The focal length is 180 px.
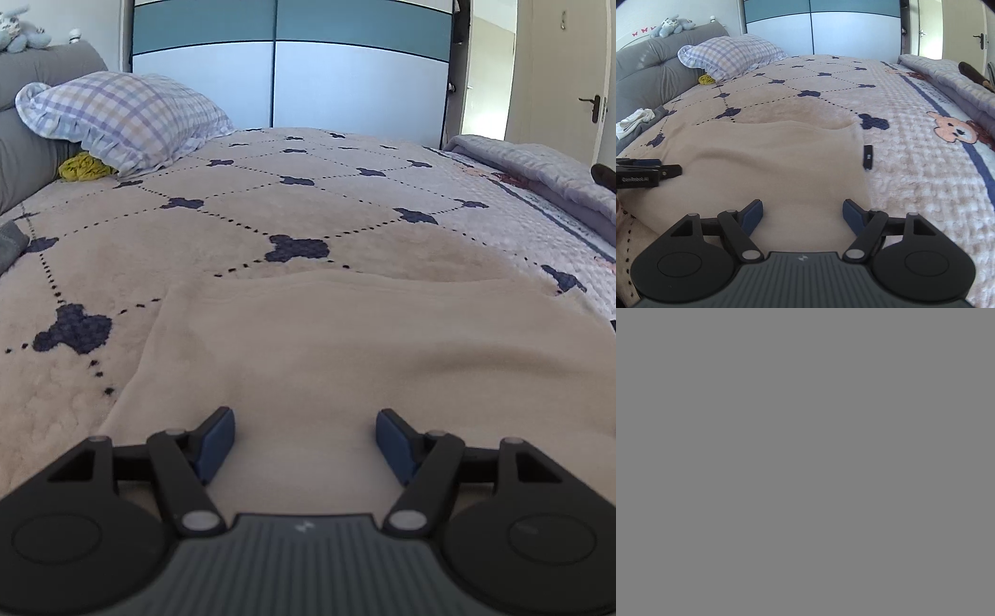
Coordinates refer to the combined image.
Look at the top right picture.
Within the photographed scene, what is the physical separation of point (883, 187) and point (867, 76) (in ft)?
1.880

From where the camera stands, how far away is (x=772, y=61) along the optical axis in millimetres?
1033

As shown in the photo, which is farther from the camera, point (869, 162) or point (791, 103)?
point (791, 103)

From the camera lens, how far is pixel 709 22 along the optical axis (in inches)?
39.43

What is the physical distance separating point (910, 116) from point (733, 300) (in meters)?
0.369

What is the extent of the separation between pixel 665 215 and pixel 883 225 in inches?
6.91

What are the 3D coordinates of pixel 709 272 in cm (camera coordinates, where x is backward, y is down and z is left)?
(-4.3, 3.6, 3.0)

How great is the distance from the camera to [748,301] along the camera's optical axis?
0.114ft

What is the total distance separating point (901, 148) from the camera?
0.226 metres

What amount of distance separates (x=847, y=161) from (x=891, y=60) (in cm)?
168.1

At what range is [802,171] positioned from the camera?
7.40 inches

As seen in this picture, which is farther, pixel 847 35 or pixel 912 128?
pixel 847 35

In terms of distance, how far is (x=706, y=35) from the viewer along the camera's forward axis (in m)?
0.827

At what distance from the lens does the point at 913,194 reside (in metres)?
0.160

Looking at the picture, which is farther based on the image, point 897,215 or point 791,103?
point 791,103

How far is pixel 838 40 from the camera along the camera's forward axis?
1.357 meters

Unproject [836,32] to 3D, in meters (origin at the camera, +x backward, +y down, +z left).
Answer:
(-1.306, -1.203, -0.315)
